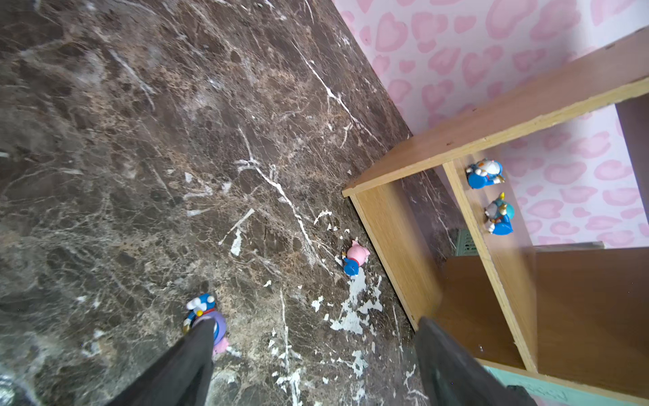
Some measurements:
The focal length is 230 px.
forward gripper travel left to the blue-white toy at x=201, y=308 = 0.08 m
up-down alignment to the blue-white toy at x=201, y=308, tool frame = down by 0.09 m
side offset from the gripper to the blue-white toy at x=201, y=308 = left by 0.11 m
